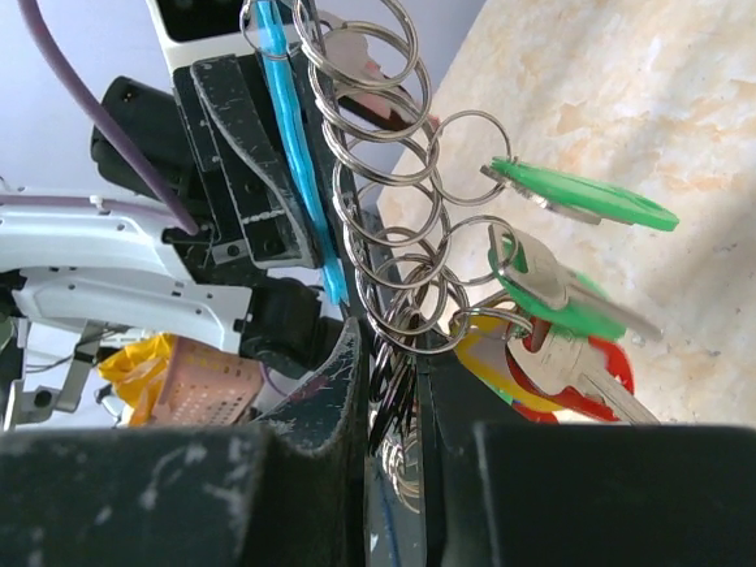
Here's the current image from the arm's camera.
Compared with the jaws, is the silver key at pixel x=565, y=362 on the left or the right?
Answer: right
